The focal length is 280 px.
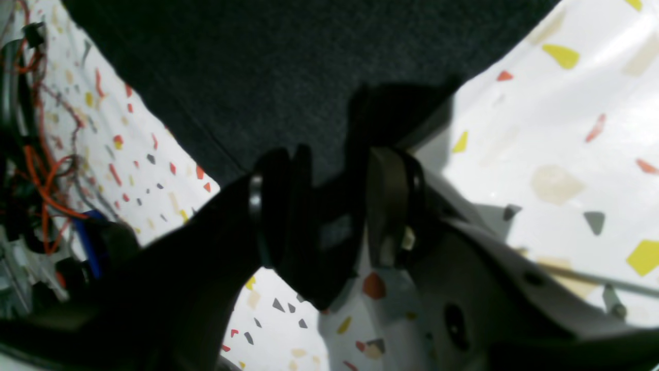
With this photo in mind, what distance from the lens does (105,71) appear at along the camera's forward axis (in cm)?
18.2

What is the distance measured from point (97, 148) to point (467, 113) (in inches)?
10.94

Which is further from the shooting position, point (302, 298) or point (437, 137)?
point (302, 298)

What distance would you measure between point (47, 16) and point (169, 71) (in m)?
0.159

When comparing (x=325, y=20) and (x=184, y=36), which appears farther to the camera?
(x=184, y=36)

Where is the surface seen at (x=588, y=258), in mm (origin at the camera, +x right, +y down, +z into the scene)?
(72, 20, 78)

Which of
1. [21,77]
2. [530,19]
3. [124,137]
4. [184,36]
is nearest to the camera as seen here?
[530,19]

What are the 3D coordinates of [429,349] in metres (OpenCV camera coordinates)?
(0.039, 0.066, 0.115)

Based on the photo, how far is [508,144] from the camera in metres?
0.082

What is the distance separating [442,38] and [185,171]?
0.501ft

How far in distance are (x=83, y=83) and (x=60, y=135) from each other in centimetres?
9.7

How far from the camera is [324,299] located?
0.443 feet

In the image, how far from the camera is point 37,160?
29.2 cm

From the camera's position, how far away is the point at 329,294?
0.133 meters

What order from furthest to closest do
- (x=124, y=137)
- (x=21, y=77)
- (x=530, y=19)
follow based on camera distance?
(x=21, y=77)
(x=124, y=137)
(x=530, y=19)

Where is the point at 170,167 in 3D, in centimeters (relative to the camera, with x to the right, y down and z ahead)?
(-10.4, -1.3, 17.6)

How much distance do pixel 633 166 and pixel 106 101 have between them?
0.272 meters

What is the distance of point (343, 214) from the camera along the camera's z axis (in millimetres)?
118

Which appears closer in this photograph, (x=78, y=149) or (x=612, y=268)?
(x=612, y=268)

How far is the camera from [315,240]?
0.420 feet

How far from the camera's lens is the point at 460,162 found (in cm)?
9.0

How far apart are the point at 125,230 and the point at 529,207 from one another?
0.944ft

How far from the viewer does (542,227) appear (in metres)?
0.083
